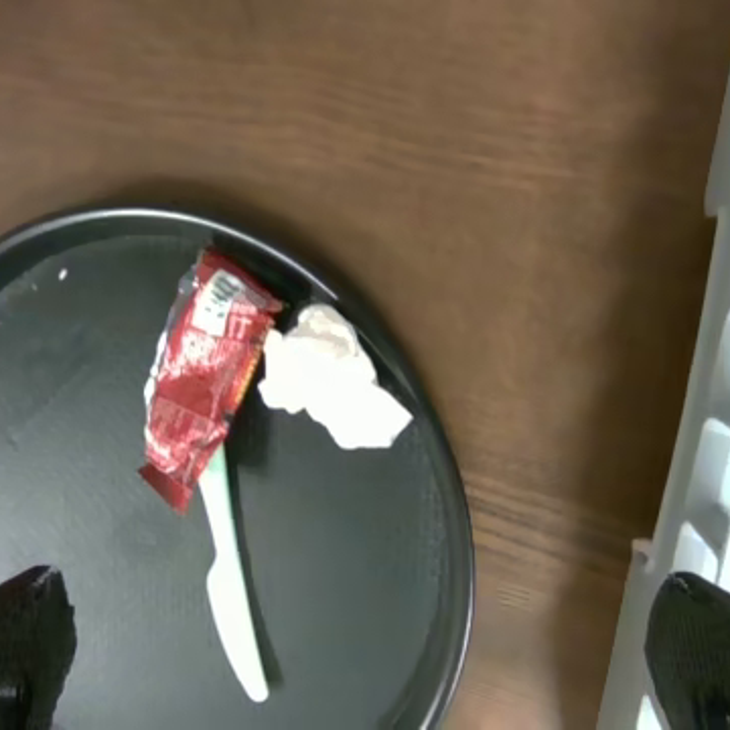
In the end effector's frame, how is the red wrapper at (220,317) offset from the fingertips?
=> 7.2 cm left, 4.4 cm down and 23.5 cm forward
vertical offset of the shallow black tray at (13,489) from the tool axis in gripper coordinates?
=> 16.3 cm down
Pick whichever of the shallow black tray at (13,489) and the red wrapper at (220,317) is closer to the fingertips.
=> the red wrapper
